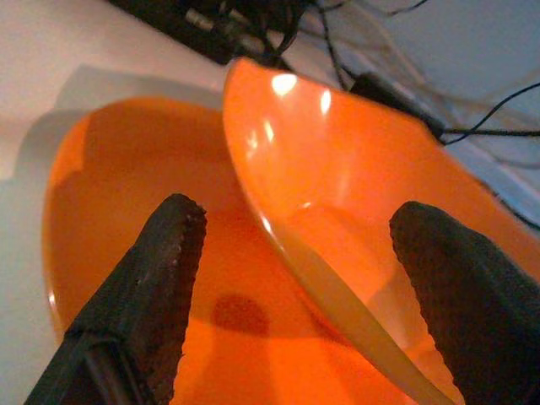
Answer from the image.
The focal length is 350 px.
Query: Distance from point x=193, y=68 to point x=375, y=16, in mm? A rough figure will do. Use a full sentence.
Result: Between point x=375, y=16 and point x=193, y=68, the distance is 307 mm.
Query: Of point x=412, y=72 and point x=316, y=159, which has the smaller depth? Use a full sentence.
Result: Of point x=412, y=72 and point x=316, y=159, the camera is closer to point x=316, y=159.
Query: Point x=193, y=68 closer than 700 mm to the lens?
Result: Yes
